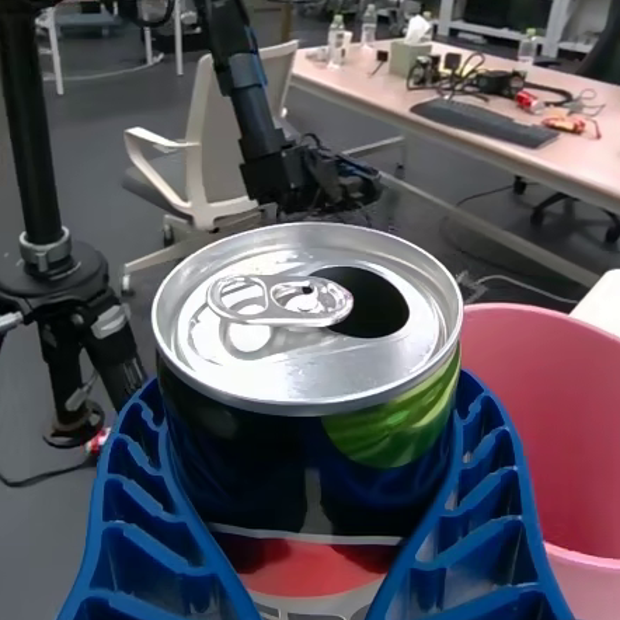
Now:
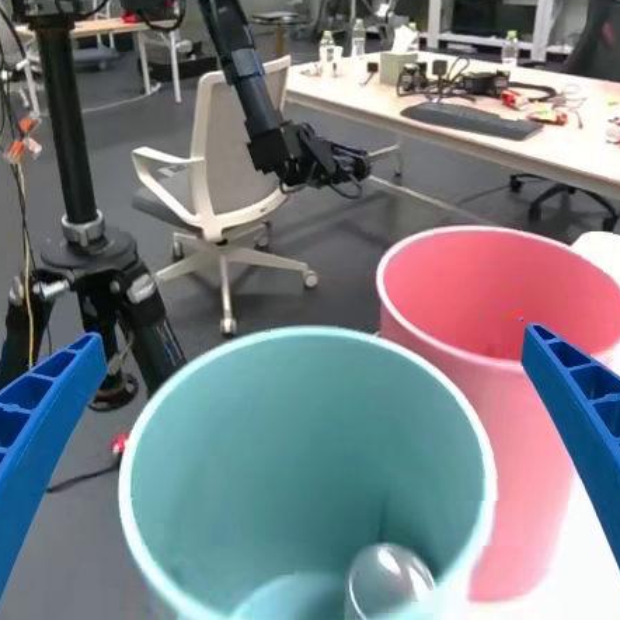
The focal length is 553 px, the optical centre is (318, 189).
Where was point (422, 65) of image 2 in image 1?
[435, 58]
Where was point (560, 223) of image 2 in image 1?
[562, 230]
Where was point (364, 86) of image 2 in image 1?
[372, 76]
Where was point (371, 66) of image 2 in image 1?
[380, 55]
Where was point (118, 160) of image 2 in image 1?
[113, 133]
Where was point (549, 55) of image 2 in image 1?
[560, 51]
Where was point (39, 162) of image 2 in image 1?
hidden
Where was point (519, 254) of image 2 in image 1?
[564, 342]
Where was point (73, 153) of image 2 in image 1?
[34, 162]
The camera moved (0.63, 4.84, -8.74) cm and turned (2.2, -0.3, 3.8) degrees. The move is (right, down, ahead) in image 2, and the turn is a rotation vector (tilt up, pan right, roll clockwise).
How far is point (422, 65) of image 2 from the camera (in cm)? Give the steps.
Same point in image 1: (435, 58)
Lens distortion: small
With the camera's turn undone = (435, 58) rotated by (-2.2, 0.3, -3.8) degrees = (429, 73)
Disparity in y = 73 - 65 = 8 px, too small to triangulate
Depth ≈ 221.9 cm
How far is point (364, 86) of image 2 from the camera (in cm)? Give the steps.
Same point in image 1: (372, 76)
Lens distortion: small
With the camera's turn undone = (372, 76) rotated by (-2.2, 0.3, -3.8) degrees = (368, 95)
Disparity in y = 95 - 86 = 9 px, too small to triangulate
Depth ≈ 224.1 cm
